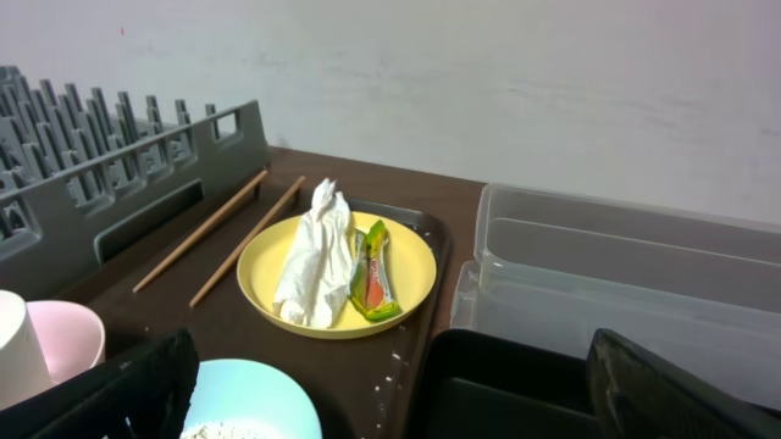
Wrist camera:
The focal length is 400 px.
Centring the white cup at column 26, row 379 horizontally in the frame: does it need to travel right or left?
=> right
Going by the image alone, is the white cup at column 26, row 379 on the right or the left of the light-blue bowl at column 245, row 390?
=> left
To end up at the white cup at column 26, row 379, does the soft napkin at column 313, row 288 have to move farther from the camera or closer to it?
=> closer
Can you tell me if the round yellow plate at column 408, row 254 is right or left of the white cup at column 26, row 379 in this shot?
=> right
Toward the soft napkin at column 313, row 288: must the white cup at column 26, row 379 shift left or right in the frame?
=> right
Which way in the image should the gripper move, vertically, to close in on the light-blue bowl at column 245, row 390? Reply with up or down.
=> down
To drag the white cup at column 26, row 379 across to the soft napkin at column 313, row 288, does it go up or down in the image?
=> up
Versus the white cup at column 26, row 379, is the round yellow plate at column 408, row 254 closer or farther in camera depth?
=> farther
